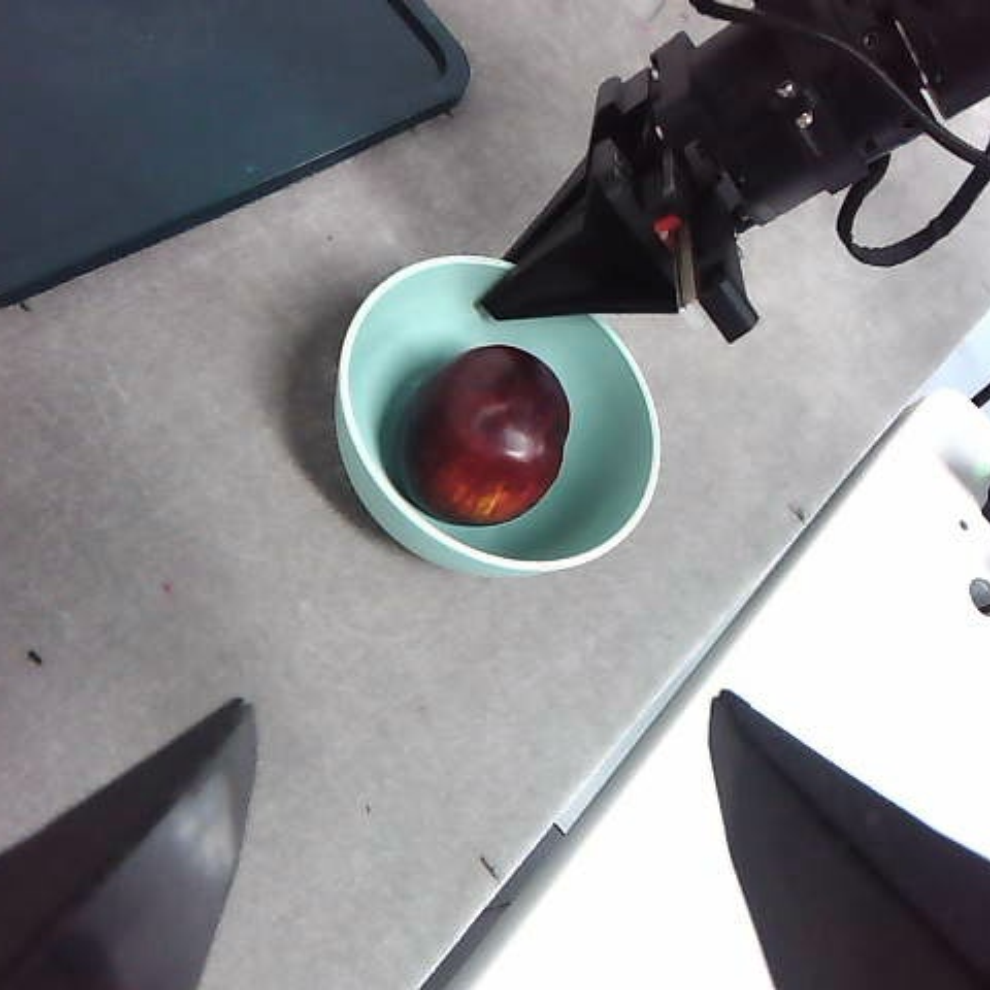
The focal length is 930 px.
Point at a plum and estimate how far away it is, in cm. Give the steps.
Pixel: (491, 434)
Edges: (490, 347), (490, 522)
Apparent size = 522 - 347 = 175 px
Actual size ≈ 6.2 cm
Depth = focal length × actual size / apparent size = 930 × 6.2 / 175 = 32.9 cm
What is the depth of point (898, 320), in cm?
52.1
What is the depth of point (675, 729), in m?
0.36
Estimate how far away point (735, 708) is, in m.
0.11
